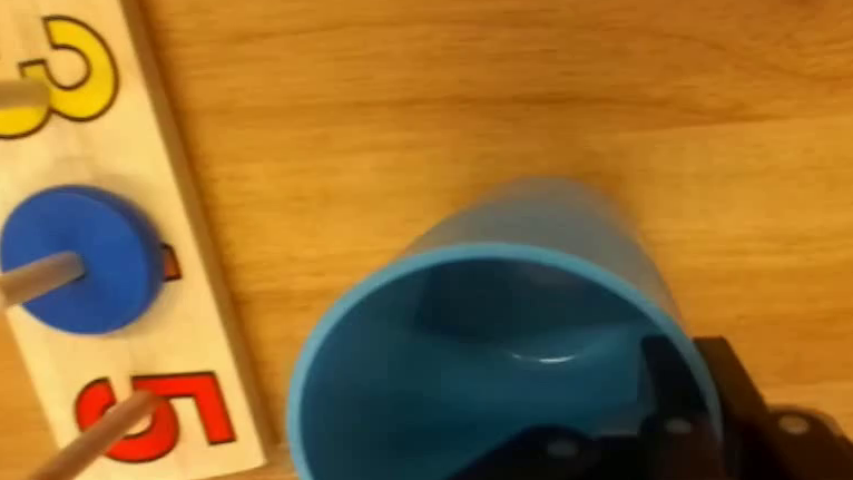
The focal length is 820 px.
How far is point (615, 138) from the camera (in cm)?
21.4
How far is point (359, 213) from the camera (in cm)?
21.8
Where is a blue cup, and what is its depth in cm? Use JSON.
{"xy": [476, 346], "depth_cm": 21.9}
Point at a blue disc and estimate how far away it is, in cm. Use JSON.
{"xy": [75, 218], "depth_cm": 19.9}
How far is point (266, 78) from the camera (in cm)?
20.8
